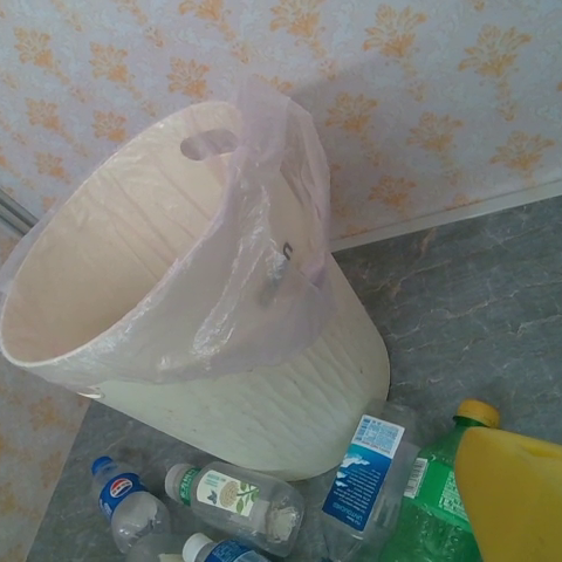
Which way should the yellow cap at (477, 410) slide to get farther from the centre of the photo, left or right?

Right

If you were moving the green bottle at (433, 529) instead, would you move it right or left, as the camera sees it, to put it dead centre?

Left

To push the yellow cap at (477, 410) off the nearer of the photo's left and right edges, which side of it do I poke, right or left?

Left

